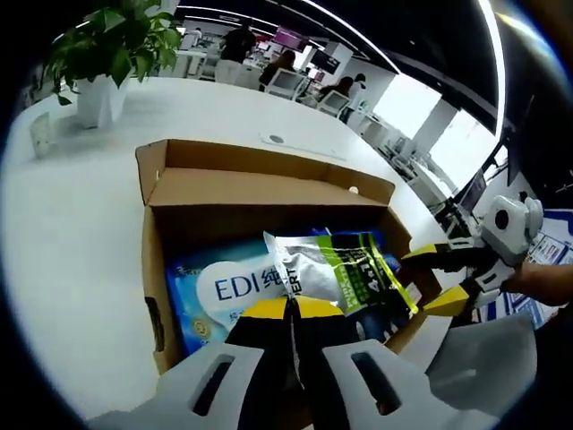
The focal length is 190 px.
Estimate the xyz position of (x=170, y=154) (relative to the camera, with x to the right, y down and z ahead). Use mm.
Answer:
(-167, -81, 211)

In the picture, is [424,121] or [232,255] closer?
[232,255]

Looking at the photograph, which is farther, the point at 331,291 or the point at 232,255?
the point at 232,255

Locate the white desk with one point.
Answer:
(72, 224)

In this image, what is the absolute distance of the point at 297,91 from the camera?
7.853ft

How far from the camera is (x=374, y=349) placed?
5.1cm

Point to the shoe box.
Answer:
(260, 188)

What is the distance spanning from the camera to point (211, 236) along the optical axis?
14.8 cm

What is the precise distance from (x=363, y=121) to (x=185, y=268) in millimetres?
4928

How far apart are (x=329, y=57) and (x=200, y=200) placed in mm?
4140

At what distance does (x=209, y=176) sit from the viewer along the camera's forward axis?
0.689 feet

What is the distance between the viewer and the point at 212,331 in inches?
4.57

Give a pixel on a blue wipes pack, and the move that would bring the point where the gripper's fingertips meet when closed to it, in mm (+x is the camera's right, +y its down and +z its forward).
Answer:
[228, 291], offset (-51, 14, 17)

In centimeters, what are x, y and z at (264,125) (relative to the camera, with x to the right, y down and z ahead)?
(-8.2, -25.3, 50.1)

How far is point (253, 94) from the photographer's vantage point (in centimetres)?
74.3

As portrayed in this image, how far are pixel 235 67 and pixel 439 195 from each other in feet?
9.916

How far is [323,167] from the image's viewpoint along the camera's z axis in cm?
36.3

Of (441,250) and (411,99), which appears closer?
(441,250)

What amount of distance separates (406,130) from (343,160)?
500.5 cm

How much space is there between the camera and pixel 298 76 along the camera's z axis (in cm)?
210.1
